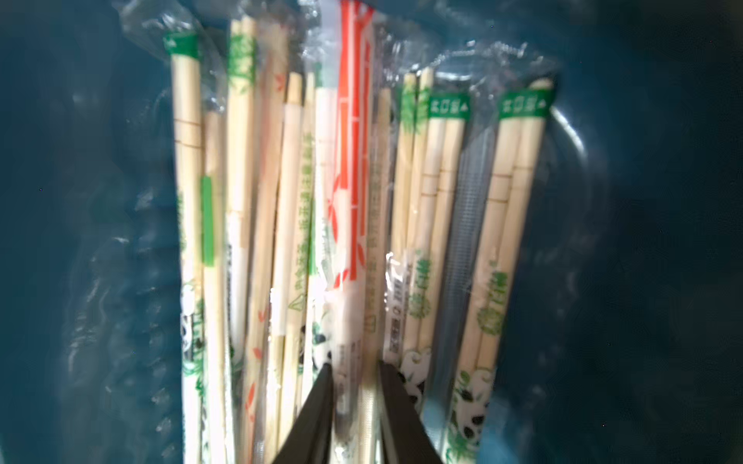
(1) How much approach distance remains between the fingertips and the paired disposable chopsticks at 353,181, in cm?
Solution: 0.8
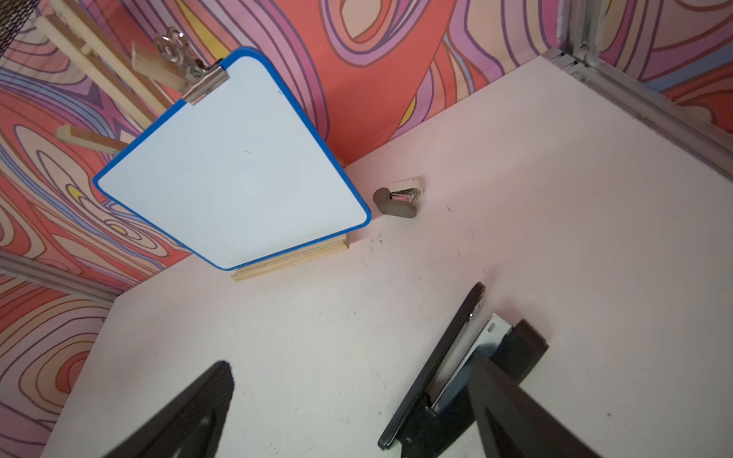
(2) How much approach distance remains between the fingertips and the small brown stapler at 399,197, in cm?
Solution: 28.7
